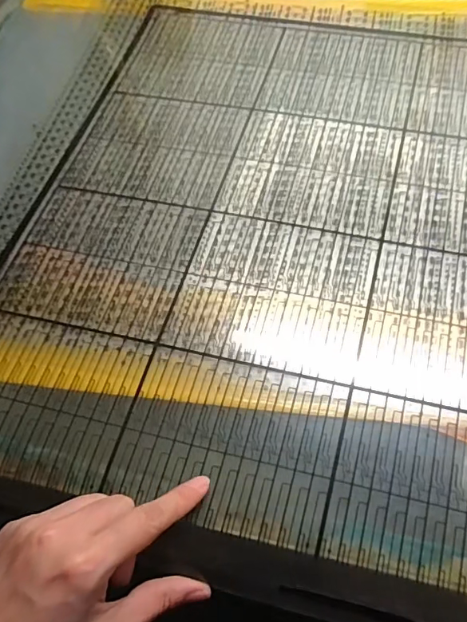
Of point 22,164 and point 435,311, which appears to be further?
point 22,164

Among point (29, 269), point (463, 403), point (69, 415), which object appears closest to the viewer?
point (463, 403)

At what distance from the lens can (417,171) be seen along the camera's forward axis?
1.273 feet

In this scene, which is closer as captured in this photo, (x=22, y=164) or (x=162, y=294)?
(x=162, y=294)

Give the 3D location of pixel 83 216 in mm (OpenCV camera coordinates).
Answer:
(-118, -71, 402)

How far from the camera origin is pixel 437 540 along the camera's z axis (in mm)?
241

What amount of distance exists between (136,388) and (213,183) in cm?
18.7

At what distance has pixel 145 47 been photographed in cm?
52.2

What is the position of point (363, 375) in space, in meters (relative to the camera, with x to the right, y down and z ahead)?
(0.086, 0.045, 0.296)

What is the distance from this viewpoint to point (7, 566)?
0.722 ft

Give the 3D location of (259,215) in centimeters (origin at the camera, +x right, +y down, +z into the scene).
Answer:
(2.3, -7.1, 38.1)

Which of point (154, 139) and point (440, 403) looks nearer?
point (440, 403)

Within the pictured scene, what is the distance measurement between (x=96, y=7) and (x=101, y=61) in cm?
9.6

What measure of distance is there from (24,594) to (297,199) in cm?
31.5

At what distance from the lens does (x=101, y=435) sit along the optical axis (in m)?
0.301

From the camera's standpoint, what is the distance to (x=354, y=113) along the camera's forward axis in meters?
0.433

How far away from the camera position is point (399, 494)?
0.256 m

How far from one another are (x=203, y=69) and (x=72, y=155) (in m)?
0.154

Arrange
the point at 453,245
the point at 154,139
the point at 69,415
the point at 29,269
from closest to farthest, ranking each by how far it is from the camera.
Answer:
the point at 69,415 → the point at 453,245 → the point at 29,269 → the point at 154,139

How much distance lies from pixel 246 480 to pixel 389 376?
0.113 meters

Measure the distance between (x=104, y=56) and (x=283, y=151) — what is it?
23.3cm

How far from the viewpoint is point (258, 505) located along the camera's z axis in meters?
0.266

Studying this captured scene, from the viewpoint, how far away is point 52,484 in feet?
0.954
